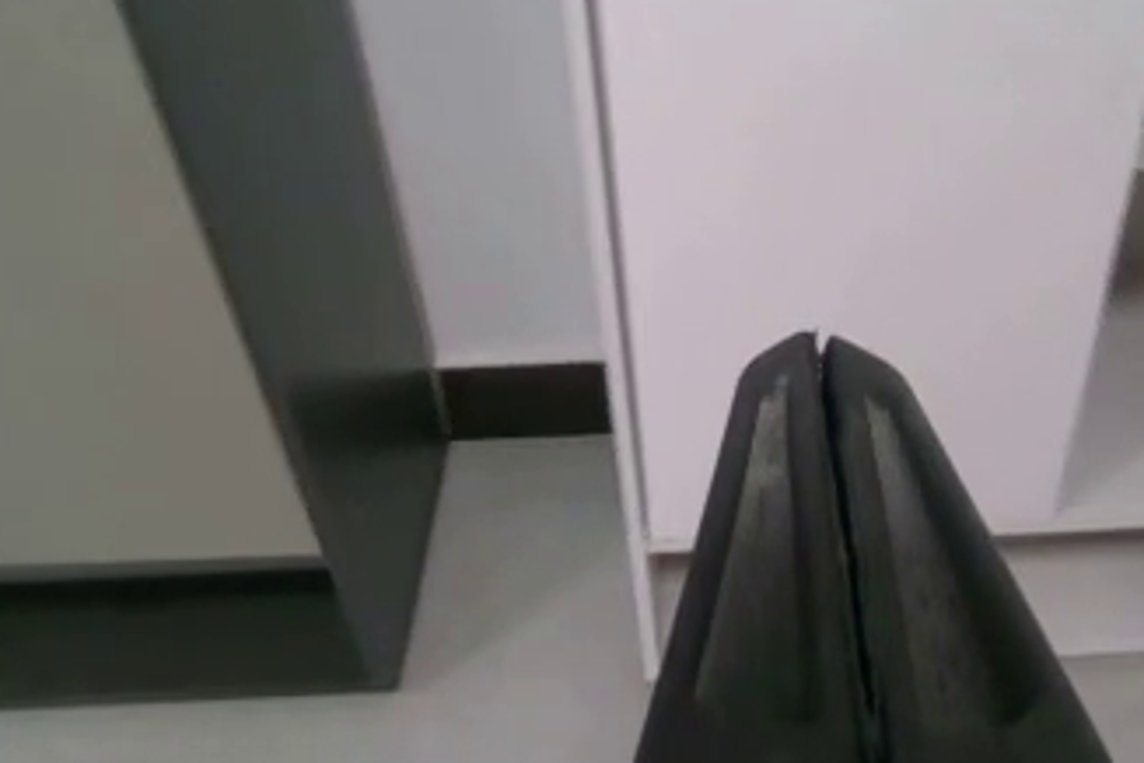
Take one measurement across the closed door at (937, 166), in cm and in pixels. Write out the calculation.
Real size ~ 26.3 cm
Edge pixels: (610, 166), (1131, 166)
Size in pixels = 1131 - 610 = 521 px
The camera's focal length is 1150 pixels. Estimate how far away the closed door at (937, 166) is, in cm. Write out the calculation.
Distance = focal length * real size / size in pixels = 1150 * 26.3 / 521 = 58.1 cm
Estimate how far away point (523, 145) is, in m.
0.879
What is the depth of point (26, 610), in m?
0.865
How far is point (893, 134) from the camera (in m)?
0.565
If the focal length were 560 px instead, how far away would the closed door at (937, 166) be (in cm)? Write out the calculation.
Distance = focal length * real size / size in pixels = 560 * 26.3 / 521 = 28.3 cm
